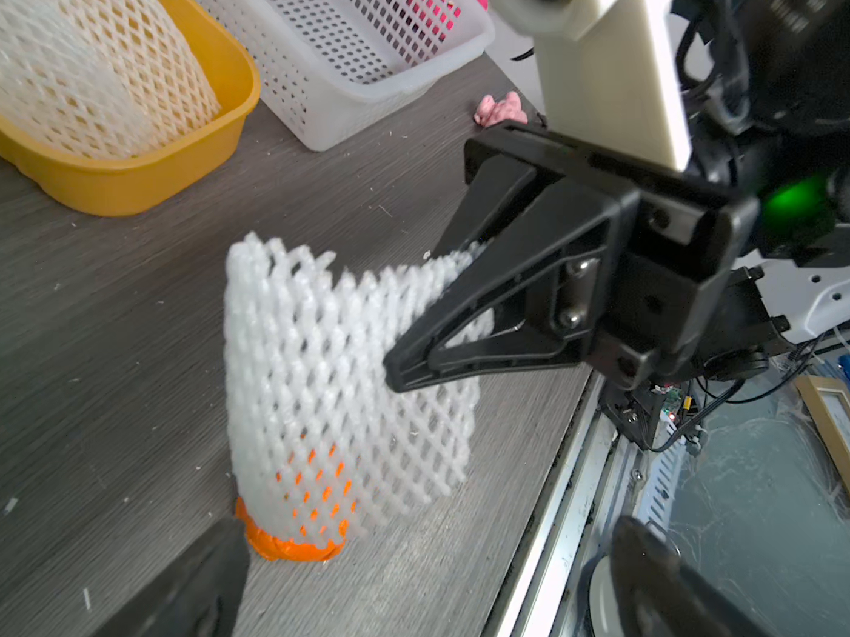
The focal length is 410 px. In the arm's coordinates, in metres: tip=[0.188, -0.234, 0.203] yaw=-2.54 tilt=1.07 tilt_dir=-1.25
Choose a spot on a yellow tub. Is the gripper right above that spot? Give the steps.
Yellow tub: at (94, 186)
Going straight down, the gripper lands at: (275, 560)
Gap right in the picture ≈ -0.141 m
Gap up in the picture ≈ 0.176 m
Picture right, in the arm's axes = (cos(yaw), sin(yaw)) = (cos(-2.54), sin(-2.54)) = (-0.824, -0.566)
Picture up, in the arm's axes = (-sin(yaw), cos(yaw)) = (0.566, -0.824)
Move = gap right * picture right + gap up * picture up = -0.141 * (-0.824, -0.566) + 0.176 * (0.566, -0.824) = (0.216, -0.065) m
Goal = tip + move = (0.188, -0.234) + (0.216, -0.065) = (0.404, -0.299) m
Length of the move = sqrt(0.216^2 + (-0.065)^2) = 0.226 m
Lined up (within 0.02 m)? 0.226 >= 0.02, so no
